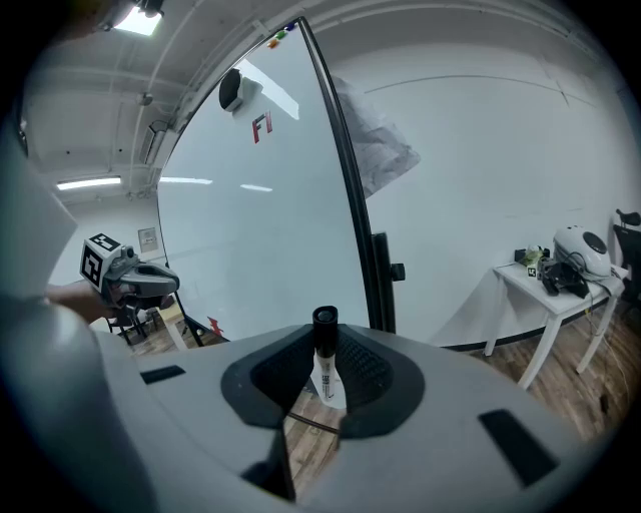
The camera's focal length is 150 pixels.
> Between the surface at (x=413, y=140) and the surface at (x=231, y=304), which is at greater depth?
the surface at (x=231, y=304)
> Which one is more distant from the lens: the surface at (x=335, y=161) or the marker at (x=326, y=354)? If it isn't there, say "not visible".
the surface at (x=335, y=161)
